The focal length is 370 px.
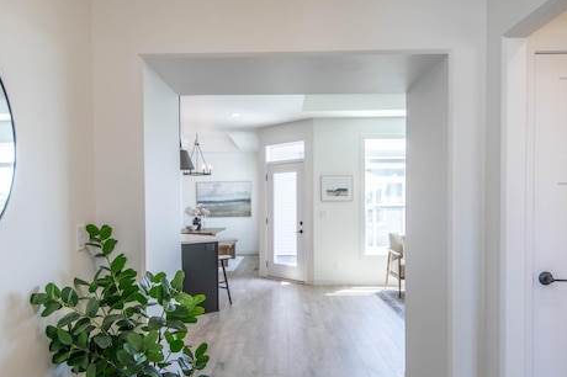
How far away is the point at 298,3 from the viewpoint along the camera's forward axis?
6.66 feet

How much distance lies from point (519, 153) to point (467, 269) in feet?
2.03

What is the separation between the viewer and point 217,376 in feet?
9.25

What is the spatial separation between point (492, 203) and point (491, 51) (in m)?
0.76

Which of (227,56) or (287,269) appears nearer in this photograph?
(227,56)

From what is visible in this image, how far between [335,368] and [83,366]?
2121mm

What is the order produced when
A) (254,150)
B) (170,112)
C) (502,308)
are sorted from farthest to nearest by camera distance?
(254,150), (170,112), (502,308)

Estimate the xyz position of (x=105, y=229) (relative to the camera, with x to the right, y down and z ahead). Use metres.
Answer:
(-0.85, 0.20, 1.75)

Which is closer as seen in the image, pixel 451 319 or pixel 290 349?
pixel 451 319

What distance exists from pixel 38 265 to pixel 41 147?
48 centimetres

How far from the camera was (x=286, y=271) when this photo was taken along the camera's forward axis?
6.52m

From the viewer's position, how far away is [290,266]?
21.3 feet

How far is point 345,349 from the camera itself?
3381 mm

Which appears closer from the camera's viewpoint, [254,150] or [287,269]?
[287,269]

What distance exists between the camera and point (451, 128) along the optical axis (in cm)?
201

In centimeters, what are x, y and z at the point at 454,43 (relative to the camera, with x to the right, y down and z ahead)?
(88, -74, 202)

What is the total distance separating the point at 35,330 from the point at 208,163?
8500mm

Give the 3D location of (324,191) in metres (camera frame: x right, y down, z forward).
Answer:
(0.67, 0.07, 6.19)

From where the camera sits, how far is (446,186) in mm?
2031

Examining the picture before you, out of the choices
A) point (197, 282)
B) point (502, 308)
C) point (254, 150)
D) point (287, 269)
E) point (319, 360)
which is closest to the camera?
point (502, 308)

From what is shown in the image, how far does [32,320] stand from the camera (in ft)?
4.63

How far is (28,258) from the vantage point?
142 centimetres

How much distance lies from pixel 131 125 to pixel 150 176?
0.29 meters
